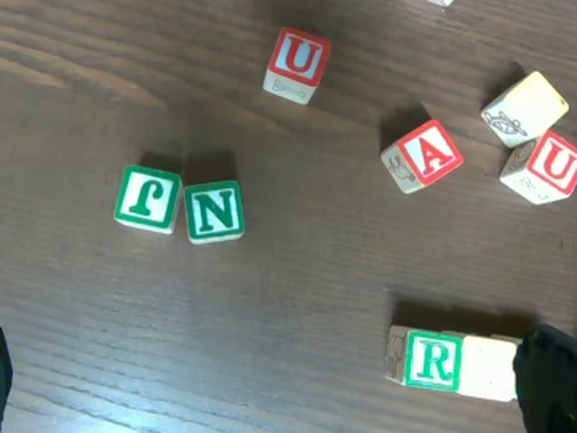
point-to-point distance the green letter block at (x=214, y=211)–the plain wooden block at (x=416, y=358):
129 millimeters.
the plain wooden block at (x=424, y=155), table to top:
31 millimeters.
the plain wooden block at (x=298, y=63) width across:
31 millimeters.
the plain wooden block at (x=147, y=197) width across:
31 millimeters.
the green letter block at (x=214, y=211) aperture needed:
28 millimeters.
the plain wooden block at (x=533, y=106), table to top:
31 millimeters.
